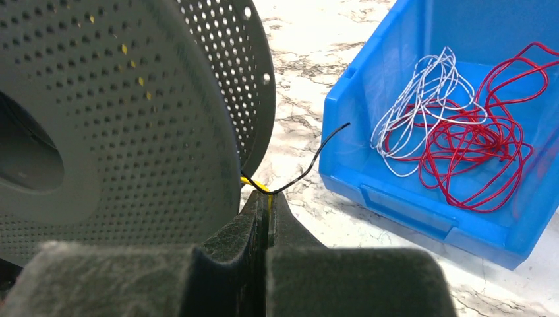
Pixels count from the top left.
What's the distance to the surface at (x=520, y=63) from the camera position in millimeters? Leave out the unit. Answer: 294
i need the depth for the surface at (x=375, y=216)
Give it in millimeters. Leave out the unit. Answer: 272
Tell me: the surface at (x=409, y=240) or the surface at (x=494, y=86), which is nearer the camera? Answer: surface at (x=409, y=240)
